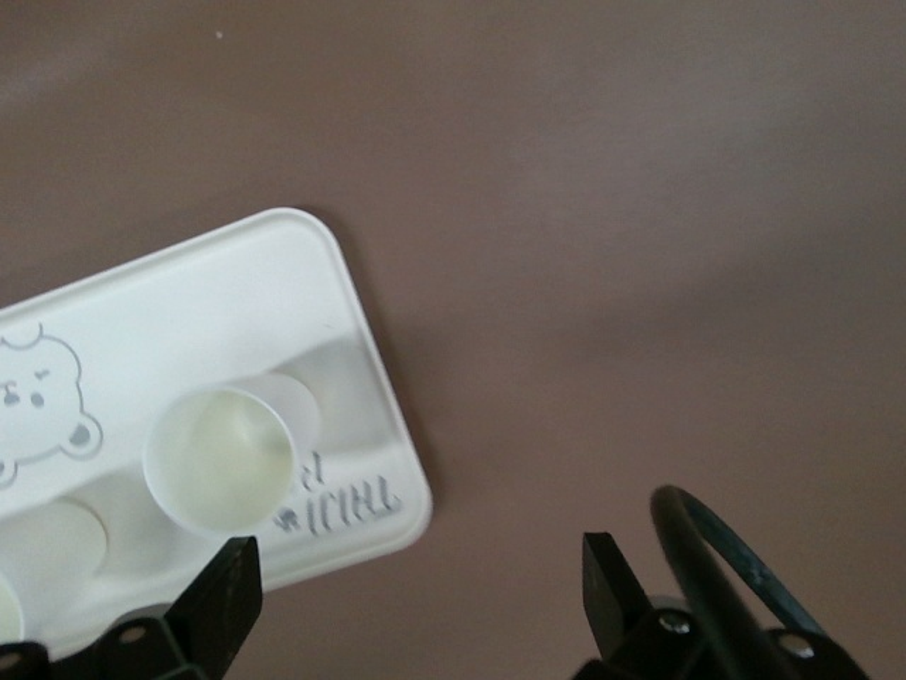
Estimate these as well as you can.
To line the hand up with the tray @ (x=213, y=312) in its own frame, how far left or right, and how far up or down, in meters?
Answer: It's 0.14 m left and 0.06 m up.
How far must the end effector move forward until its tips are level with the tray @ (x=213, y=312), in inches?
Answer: About 7 in along the axis.
